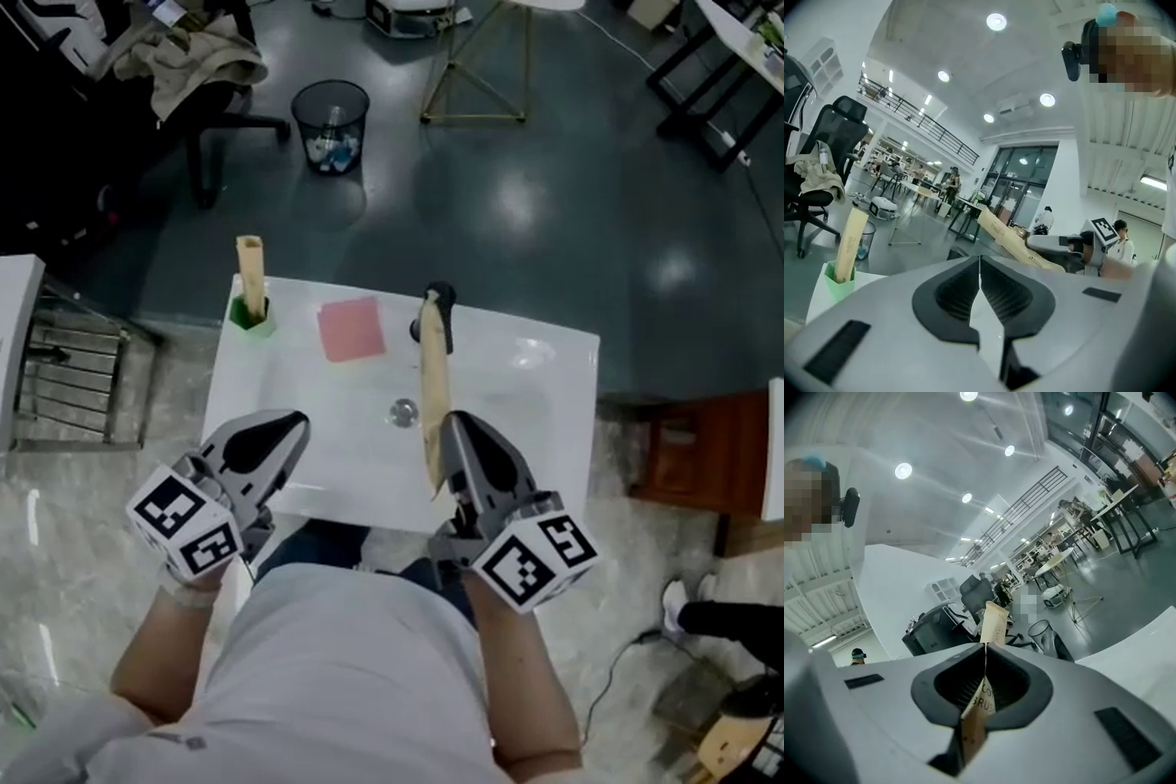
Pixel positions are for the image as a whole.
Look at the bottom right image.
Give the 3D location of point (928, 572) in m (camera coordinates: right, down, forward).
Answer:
(-1.643, -0.494, 3.527)

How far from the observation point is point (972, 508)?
5.76 m

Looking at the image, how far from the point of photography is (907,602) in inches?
96.03

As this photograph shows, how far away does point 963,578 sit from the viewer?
444.4 cm

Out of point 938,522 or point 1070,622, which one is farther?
point 938,522

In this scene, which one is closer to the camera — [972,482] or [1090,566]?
[1090,566]

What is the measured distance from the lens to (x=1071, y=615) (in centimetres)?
119.4

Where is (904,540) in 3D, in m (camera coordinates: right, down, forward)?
(-4.132, -2.578, 5.496)

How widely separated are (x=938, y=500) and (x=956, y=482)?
113.7 cm

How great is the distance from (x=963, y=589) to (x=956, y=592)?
1922 mm

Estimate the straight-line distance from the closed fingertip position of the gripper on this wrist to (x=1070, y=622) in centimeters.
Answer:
148.9

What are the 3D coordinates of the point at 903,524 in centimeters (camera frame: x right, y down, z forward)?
(-373.9, -300.8, 465.1)

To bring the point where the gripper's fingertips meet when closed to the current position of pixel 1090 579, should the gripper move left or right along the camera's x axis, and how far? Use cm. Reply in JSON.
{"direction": "right", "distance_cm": 184.5}

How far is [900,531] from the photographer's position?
4.90 m

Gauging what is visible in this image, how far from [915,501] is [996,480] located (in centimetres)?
412.2

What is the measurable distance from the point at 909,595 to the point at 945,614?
65.65 inches

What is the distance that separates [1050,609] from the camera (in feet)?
5.69

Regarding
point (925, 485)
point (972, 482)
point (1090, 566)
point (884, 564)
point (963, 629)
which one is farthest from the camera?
point (972, 482)

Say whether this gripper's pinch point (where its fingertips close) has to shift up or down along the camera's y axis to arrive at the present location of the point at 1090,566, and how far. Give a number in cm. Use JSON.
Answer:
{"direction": "up", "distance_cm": 48.3}

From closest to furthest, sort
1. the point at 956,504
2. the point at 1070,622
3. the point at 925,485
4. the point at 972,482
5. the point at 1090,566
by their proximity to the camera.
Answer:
the point at 1070,622 < the point at 1090,566 < the point at 925,485 < the point at 972,482 < the point at 956,504

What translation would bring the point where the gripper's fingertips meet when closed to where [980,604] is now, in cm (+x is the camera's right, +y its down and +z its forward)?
(0.4, 18.2, 152.3)

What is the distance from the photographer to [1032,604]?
255.5 centimetres

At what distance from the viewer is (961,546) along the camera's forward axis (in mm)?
7482

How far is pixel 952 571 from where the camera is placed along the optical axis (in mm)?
4308

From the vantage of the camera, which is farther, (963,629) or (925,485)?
(925,485)

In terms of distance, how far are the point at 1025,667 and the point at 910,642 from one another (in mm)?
2181

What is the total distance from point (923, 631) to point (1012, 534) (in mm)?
6006
